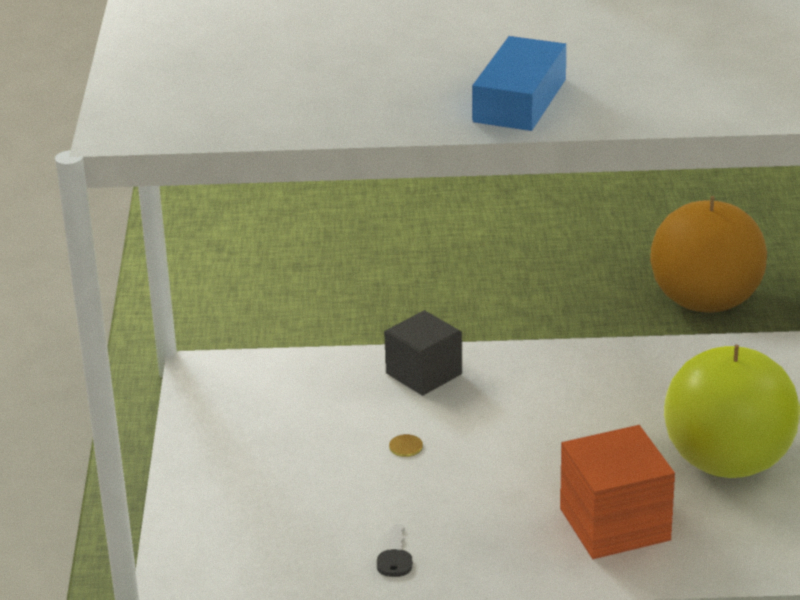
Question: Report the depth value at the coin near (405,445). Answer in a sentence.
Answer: The coin near (405,445) lies at roughly 1183 mm from the camera.

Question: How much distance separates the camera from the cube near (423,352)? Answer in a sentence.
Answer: Relative to the camera, the cube near (423,352) sits at a depth of 1210 mm.

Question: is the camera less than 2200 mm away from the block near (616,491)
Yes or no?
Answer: Yes.

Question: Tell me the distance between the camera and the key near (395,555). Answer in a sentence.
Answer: As far as I can tell, the key near (395,555) is 1098 mm from the camera.

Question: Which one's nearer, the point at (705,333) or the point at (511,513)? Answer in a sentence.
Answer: Looking at the point at (705,333) and the point at (511,513), the camera sits closer to the point at (511,513).

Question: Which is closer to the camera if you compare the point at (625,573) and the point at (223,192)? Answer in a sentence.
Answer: Weighing the point at (625,573) against the point at (223,192) for camera distance, the nearer is the point at (625,573).

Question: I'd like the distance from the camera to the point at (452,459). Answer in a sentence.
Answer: As far as I can tell, the point at (452,459) is 1174 mm from the camera.

